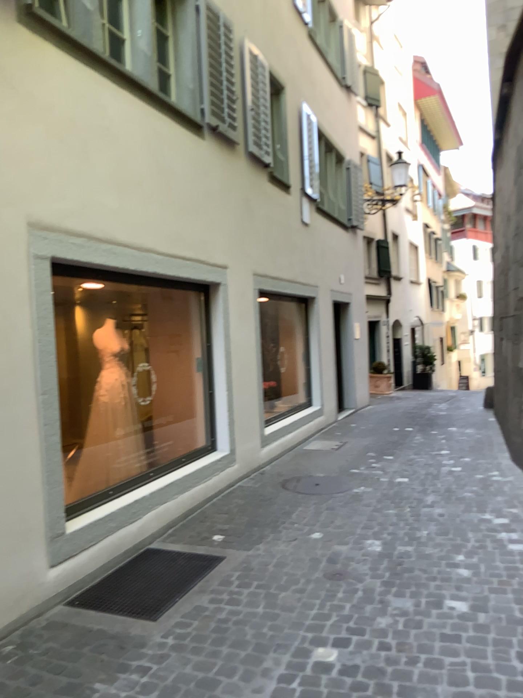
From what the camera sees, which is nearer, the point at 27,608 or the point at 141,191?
the point at 27,608

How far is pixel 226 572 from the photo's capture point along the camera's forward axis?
3.69 meters

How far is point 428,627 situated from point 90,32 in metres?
4.14

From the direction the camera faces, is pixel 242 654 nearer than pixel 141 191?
Yes

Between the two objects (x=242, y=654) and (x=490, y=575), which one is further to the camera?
(x=490, y=575)

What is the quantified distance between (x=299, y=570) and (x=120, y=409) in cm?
182

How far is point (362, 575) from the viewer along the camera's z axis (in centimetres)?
352

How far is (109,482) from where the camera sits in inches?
168

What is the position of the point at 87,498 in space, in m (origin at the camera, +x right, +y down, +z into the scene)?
(-1.23, 1.06, 4.03)

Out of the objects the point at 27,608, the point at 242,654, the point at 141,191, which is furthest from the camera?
the point at 141,191

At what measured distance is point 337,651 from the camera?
2711mm

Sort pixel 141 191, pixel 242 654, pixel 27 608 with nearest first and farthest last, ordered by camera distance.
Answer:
pixel 242 654 → pixel 27 608 → pixel 141 191

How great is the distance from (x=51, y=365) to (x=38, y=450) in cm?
51

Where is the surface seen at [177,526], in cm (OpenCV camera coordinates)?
(-68, 142, 455)

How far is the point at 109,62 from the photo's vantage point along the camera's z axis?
4059 mm

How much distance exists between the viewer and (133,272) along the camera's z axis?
4336mm

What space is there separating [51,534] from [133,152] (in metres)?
2.75

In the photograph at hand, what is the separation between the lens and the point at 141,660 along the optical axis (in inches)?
109

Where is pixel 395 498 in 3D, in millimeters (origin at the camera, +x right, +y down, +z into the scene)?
(1146, 1315, 4977)

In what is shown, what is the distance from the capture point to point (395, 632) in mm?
2834

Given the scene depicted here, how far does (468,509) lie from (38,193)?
387cm

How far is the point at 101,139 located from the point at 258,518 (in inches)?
122

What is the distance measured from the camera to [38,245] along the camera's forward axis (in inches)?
133
